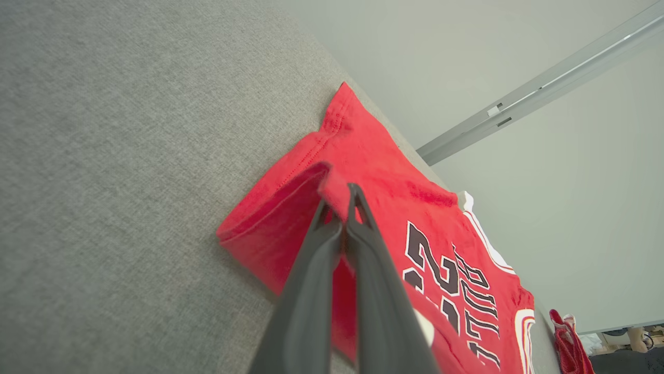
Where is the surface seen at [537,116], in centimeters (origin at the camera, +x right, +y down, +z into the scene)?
(50.5, -15.0, 60.4)

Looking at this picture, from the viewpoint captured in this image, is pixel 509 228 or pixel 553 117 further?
pixel 509 228

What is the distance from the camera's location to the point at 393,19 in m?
0.57

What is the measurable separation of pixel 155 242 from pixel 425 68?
0.65m

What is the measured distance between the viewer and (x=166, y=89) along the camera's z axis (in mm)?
150

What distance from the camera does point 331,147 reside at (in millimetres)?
219

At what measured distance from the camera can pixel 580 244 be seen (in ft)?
2.52

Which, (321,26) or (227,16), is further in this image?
(321,26)

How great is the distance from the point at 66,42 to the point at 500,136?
0.79m

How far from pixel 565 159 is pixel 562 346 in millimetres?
457

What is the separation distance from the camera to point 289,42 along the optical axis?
0.924 ft

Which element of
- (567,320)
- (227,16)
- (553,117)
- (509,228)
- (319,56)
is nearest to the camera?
(227,16)

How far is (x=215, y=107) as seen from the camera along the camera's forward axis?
0.550 ft

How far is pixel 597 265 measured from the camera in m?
0.79

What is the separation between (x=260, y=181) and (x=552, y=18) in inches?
26.51

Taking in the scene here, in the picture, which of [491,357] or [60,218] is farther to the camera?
[491,357]

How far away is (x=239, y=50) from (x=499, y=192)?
806 millimetres

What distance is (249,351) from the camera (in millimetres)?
119

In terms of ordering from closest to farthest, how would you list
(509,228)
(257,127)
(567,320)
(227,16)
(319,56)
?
(257,127)
(227,16)
(319,56)
(567,320)
(509,228)

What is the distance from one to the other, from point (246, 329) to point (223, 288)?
2.3cm

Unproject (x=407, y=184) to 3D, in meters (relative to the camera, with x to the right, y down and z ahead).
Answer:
(0.084, 0.007, 0.280)

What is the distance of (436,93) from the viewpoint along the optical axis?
635 millimetres

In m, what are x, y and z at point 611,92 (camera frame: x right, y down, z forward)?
(0.627, -0.190, 0.530)
